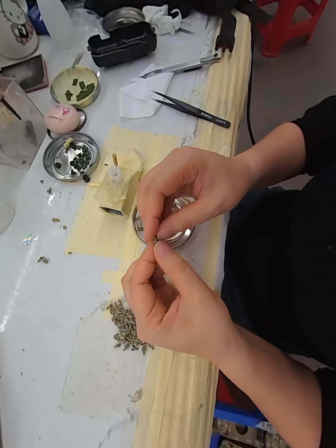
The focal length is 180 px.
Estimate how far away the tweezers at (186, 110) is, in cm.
27.7
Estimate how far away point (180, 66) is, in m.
0.295
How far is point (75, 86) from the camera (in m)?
0.294
